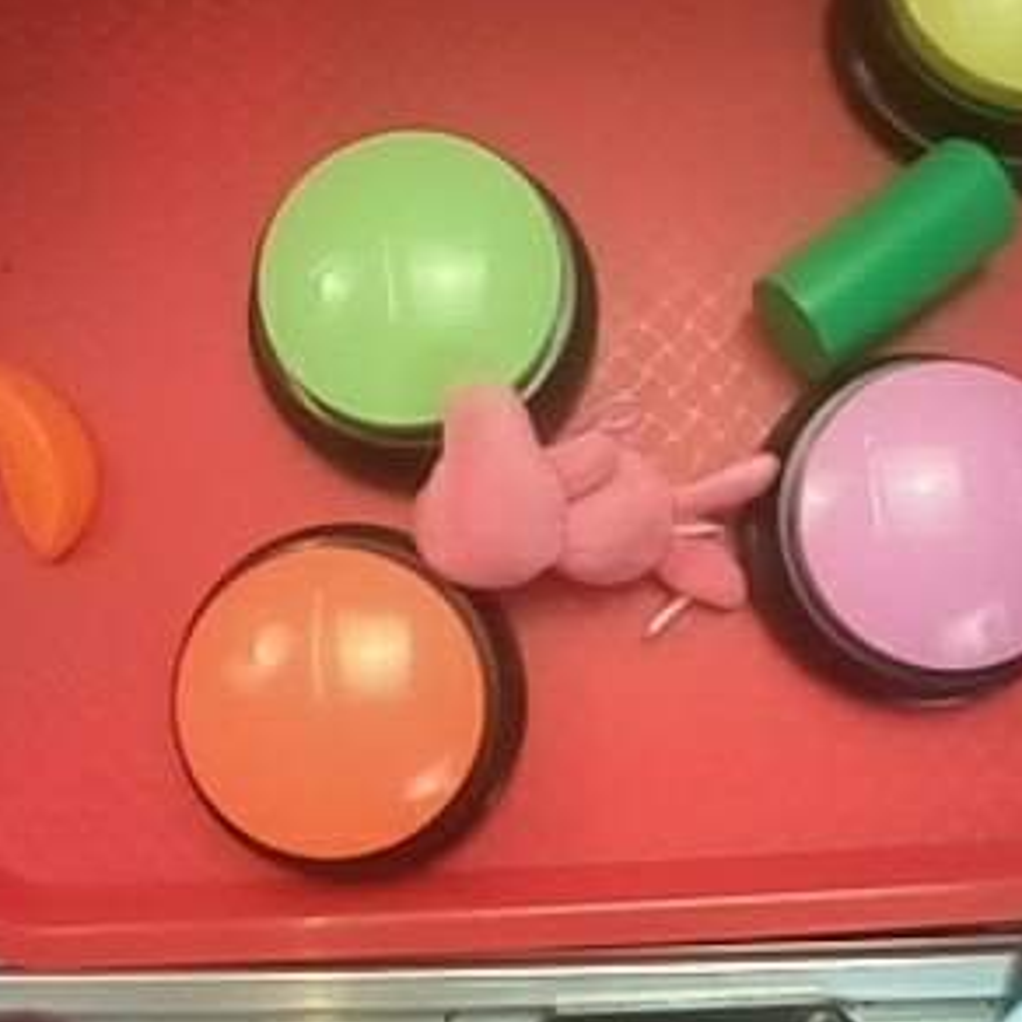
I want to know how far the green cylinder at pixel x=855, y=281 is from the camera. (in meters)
0.266

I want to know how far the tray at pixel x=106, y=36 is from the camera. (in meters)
0.302

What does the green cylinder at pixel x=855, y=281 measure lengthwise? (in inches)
2.6

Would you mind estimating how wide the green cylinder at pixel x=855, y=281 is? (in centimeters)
2.8

